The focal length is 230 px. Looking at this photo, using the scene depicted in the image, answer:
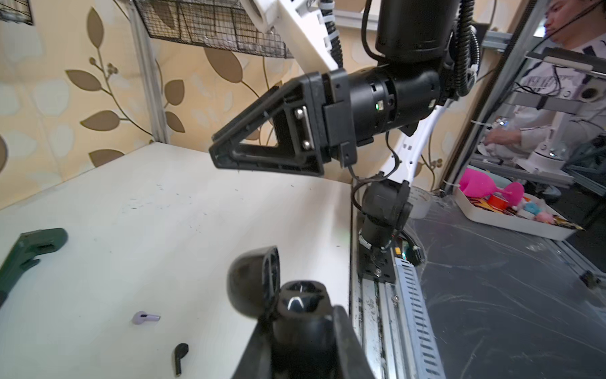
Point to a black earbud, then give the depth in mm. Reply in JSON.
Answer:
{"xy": [180, 355], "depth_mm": 281}

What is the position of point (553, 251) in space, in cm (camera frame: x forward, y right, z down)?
(55.6, 62.7, 14.4)

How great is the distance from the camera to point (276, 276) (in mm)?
83

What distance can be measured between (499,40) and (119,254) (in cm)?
90.9

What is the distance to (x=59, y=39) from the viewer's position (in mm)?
521

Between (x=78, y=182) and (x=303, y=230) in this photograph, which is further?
(x=78, y=182)

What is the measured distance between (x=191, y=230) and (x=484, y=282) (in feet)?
1.98

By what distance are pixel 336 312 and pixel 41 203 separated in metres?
0.69

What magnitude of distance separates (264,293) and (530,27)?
74.8 cm

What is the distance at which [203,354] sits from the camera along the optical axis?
0.29m

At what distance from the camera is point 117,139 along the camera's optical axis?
0.69 m

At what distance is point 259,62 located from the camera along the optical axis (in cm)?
68.3

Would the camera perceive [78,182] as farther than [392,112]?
Yes

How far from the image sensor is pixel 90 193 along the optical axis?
0.53 metres

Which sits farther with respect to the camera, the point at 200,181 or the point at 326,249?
the point at 200,181

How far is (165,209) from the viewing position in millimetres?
514

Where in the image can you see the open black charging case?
(300, 300)

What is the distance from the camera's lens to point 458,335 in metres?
0.35

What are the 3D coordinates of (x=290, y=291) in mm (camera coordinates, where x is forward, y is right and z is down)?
(74, -4, 31)
